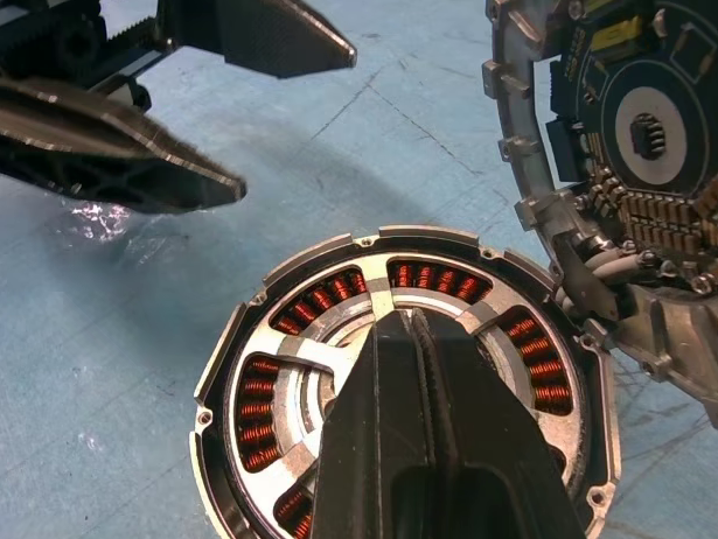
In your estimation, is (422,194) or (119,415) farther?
(422,194)

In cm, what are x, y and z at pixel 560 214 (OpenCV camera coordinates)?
(4.9, -1.3, 11.2)

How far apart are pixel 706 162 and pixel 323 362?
83 millimetres

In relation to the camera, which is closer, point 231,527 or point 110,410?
point 231,527

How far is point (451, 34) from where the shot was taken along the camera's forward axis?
0.313 meters

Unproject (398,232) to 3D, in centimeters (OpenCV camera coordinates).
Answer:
(1.0, -1.0, 12.2)

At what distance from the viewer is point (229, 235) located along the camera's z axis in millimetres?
220

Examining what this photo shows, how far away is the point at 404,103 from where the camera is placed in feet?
0.884

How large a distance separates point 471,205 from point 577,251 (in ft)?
0.352

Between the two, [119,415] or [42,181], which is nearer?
[42,181]

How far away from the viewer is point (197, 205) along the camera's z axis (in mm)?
112

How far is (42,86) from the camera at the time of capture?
0.333ft

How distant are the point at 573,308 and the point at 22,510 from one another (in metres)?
0.178

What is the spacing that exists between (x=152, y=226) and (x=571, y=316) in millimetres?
197

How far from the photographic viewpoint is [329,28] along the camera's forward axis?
13.7 cm

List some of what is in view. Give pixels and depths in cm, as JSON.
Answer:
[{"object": "spoked rotor", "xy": [293, 364], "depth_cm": 11.4}]

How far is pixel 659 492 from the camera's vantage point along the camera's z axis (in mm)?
132

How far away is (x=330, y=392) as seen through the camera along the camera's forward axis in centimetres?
10.9
